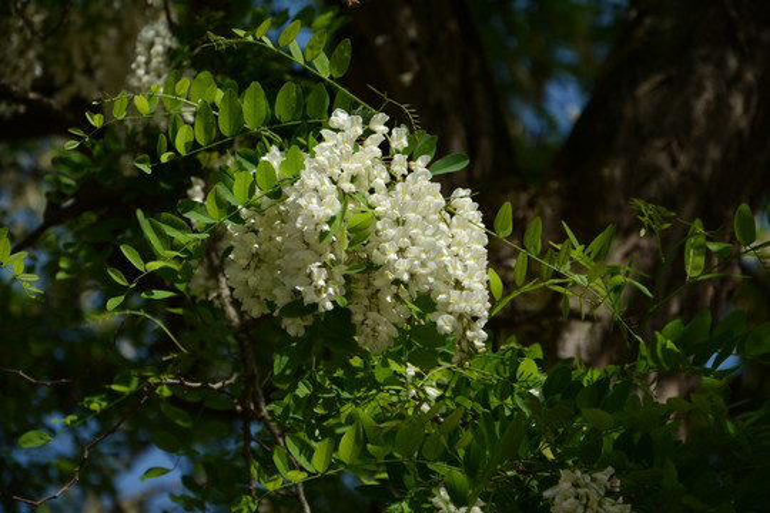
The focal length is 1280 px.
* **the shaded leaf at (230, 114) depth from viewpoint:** 0.95 m
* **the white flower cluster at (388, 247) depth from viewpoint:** 0.87 m
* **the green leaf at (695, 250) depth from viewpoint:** 0.97 m
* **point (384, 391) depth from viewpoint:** 0.98 m
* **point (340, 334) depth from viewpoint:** 0.89 m
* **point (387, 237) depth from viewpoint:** 0.88 m
